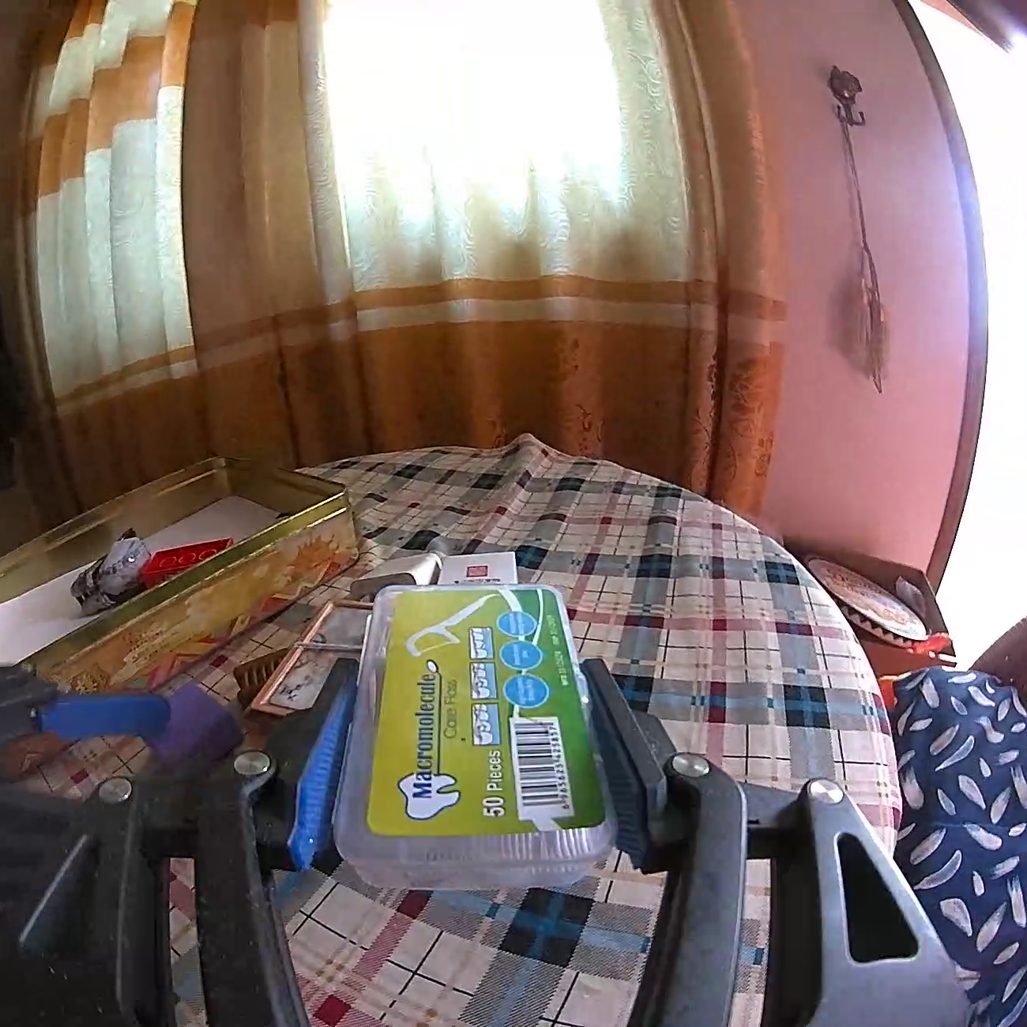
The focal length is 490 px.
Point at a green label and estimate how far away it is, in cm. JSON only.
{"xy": [481, 746], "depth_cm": 8.7}
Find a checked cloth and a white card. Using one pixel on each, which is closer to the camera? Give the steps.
Checked cloth: pixel (718, 636), depth ≈ 21.1 cm
White card: pixel (481, 568), depth ≈ 25.4 cm
Depths: 21.1 < 25.4
Closer to the camera: checked cloth
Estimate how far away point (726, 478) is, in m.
0.59
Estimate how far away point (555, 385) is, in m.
0.64
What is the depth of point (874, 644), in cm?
46.3
